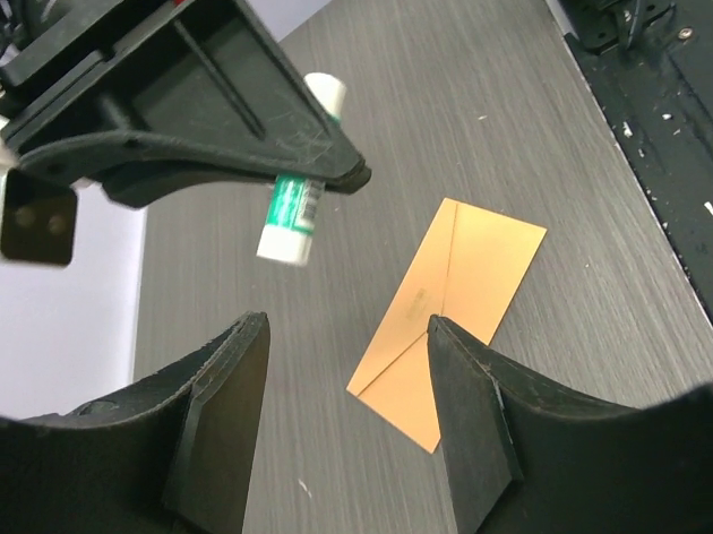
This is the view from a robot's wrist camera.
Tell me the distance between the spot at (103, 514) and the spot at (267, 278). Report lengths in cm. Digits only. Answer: 52.2
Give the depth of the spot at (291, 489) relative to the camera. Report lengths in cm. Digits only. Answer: 45.2
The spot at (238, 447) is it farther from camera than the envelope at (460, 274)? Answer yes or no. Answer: No.
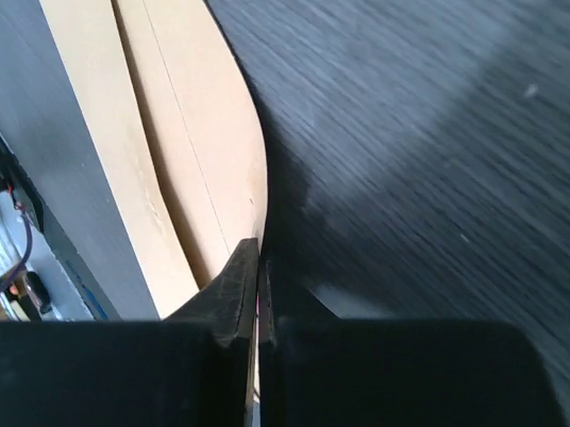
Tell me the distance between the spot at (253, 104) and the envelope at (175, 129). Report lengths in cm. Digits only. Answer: 5.2
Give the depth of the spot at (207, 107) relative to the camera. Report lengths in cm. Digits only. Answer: 14.0
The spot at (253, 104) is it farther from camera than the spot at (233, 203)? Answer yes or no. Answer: No.
